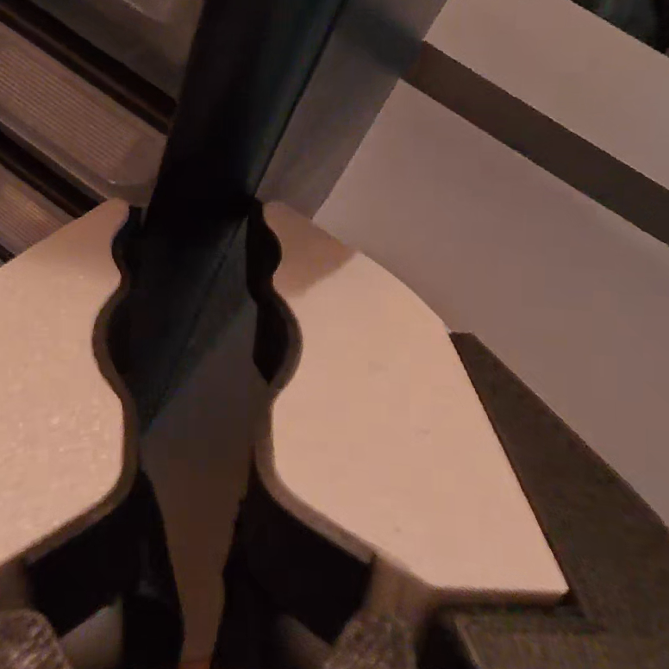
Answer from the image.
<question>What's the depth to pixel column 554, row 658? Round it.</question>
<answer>0.07 m</answer>
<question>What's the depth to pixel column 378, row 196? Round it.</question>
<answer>0.37 m</answer>
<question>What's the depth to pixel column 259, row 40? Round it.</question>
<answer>0.09 m</answer>
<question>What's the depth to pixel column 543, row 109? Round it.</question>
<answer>0.46 m</answer>
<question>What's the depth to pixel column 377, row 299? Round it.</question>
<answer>0.10 m</answer>
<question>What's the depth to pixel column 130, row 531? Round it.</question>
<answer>0.08 m</answer>
